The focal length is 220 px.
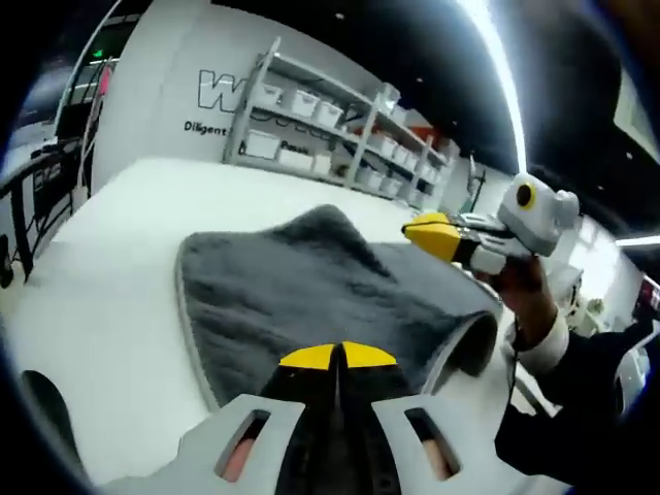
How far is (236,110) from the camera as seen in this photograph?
201.2 cm

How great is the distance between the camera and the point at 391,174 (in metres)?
4.02

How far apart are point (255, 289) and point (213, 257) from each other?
7.4 centimetres

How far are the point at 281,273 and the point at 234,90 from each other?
2.65 metres

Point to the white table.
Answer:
(92, 278)

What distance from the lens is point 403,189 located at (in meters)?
3.81

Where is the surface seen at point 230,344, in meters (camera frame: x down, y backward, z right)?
(0.074, -0.142, -0.079)

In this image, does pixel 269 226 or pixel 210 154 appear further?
pixel 210 154

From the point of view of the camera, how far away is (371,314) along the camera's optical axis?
244 millimetres

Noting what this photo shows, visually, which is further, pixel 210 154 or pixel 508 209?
pixel 210 154

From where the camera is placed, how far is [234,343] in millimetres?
145

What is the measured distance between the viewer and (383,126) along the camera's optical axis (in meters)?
3.12

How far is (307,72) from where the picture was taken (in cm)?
176.1

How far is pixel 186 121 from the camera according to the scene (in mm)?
1703

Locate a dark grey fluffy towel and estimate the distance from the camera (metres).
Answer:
(299, 288), 0.247 metres

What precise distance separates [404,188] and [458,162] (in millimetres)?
2741

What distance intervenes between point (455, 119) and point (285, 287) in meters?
4.74

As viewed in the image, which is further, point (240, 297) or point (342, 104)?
point (342, 104)

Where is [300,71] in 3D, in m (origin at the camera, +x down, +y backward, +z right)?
(-1.881, -1.775, -0.357)
